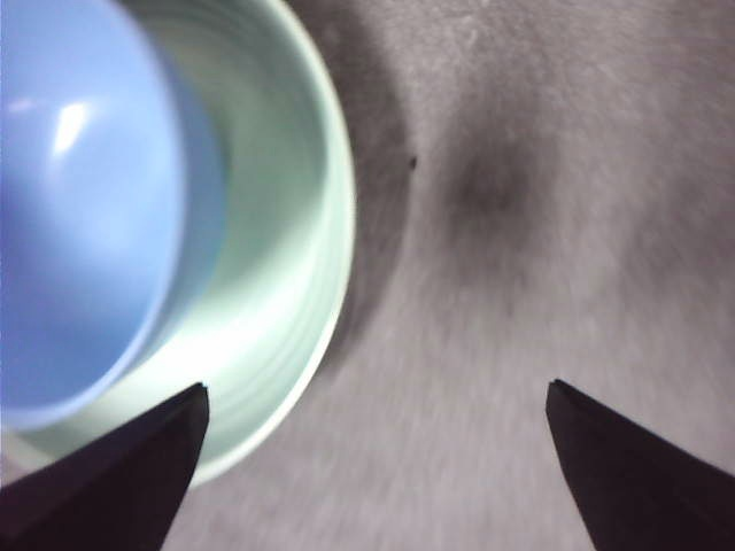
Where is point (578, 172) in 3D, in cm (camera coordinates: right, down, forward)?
(6.4, -3.2, 16.5)

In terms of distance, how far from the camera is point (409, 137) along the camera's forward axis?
0.591ft

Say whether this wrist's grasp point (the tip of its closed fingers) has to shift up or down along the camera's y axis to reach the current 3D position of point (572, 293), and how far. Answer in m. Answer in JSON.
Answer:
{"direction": "up", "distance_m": 0.023}

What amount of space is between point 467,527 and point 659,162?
5.35 inches

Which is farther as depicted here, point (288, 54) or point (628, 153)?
point (288, 54)

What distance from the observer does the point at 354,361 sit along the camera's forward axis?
191 mm

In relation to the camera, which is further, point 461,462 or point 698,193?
point 461,462

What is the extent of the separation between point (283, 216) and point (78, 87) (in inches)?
3.53

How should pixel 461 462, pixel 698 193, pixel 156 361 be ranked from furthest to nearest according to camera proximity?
pixel 156 361
pixel 461 462
pixel 698 193

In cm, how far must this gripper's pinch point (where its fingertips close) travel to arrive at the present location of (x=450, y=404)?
6.5

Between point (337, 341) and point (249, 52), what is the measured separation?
4.41 inches

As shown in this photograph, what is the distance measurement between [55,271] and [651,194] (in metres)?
0.217

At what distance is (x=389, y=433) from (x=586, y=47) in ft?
0.475

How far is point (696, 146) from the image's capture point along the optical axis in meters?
0.156

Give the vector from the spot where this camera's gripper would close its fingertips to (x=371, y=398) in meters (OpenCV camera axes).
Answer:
(-0.003, 0.016, 0.066)

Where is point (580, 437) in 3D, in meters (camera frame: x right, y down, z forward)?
(0.040, 0.033, 0.103)

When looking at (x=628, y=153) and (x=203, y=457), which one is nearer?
(x=628, y=153)

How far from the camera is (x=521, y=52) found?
0.169 m

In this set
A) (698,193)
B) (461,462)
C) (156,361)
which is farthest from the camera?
(156,361)

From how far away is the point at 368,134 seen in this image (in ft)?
0.605

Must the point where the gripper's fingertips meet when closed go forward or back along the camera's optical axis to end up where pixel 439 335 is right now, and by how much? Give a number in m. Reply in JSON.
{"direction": "forward", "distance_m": 0.058}

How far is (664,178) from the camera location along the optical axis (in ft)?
0.520

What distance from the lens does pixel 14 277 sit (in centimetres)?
20.2

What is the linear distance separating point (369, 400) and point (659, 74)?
5.61 inches

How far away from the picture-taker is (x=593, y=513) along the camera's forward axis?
101mm

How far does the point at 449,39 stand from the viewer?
17.5cm

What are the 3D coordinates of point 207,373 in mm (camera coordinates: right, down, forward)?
(-66, 39, 203)
